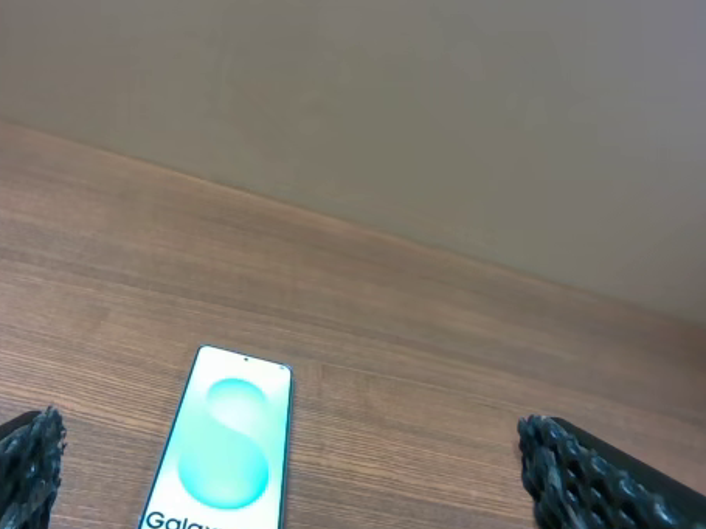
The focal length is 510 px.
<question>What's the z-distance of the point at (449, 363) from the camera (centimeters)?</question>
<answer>45.6</answer>
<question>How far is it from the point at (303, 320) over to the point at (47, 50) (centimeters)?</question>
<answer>41.4</answer>
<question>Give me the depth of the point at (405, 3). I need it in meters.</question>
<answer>0.529</answer>
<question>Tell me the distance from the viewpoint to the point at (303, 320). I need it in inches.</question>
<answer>16.9</answer>
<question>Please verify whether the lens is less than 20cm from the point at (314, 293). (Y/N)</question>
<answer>N.</answer>
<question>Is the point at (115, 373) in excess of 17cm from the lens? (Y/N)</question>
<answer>Y.</answer>
